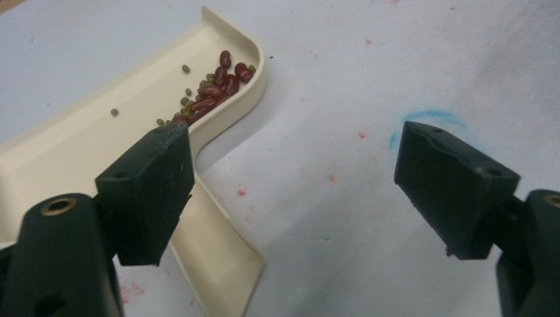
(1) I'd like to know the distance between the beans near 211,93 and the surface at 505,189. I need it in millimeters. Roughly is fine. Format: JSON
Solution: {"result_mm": 153}
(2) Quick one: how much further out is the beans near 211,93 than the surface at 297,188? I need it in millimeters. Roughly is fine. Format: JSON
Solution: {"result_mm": 34}
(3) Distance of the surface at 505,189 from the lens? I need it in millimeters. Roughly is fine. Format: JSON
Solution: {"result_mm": 69}
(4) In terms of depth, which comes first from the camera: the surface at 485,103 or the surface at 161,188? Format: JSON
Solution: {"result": "surface at 161,188"}
